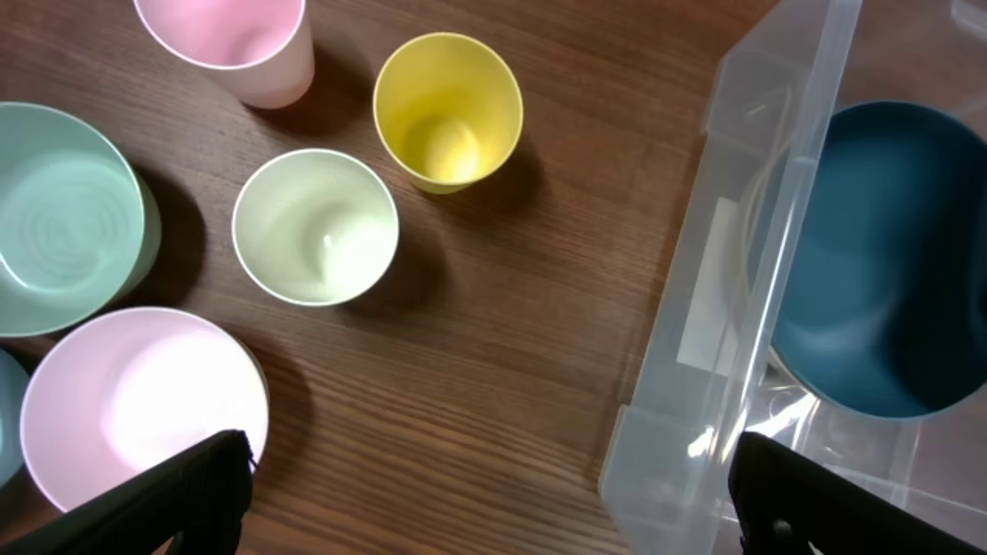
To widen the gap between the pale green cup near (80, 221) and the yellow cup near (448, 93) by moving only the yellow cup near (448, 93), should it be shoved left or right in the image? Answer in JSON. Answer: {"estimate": "right"}
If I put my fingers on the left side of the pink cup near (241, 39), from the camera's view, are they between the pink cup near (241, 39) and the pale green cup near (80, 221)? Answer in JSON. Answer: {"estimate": "yes"}
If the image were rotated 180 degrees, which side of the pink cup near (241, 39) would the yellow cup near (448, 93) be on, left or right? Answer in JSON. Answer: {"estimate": "left"}
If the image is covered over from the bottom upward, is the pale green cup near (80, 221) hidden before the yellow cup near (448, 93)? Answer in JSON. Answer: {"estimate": "yes"}
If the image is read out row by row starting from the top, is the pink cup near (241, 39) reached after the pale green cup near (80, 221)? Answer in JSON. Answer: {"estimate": "no"}
